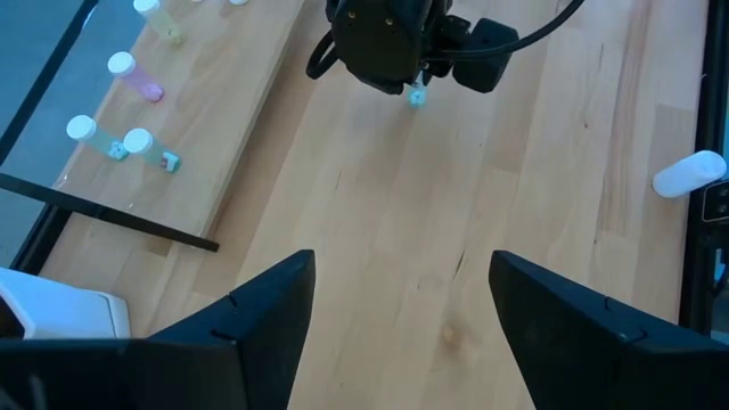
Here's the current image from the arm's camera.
**Nearest to the fingers out of the white-capped bottle @ x=142, y=146 and the pink bottle @ x=122, y=66? Format: JSON**
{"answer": "white-capped bottle"}

**How far does the hand have to reach forward to get level with the white bottle @ x=699, y=169 in cm? Format: JSON**
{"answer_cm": 26.3}

**Left or right: where is the white bottle @ x=699, y=169 relative to the jaws? Format: JSON**
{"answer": "right"}

